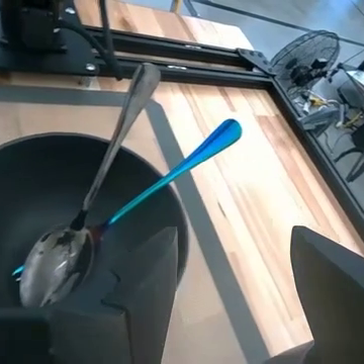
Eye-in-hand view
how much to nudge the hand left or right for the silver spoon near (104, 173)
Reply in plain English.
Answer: Roughly 3.4 inches to the left for the silver spoon near (104, 173).
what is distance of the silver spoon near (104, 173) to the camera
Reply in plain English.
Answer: The camera is 9.6 inches from the silver spoon near (104, 173).
